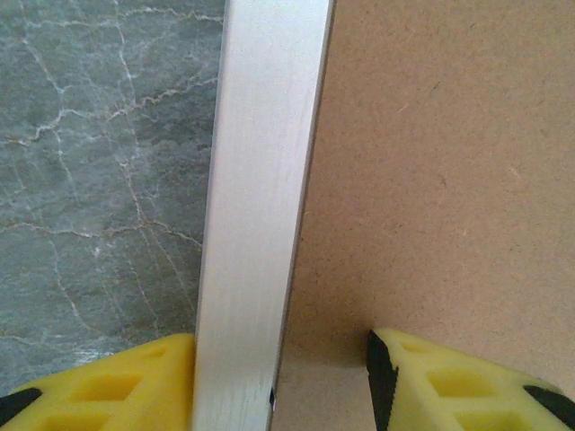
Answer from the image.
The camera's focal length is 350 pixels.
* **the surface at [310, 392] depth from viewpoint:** 10 cm
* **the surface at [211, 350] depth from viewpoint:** 8 cm
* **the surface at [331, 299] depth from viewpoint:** 10 cm
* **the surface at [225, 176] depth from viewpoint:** 7 cm
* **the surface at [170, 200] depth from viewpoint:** 9 cm
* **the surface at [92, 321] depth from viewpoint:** 10 cm
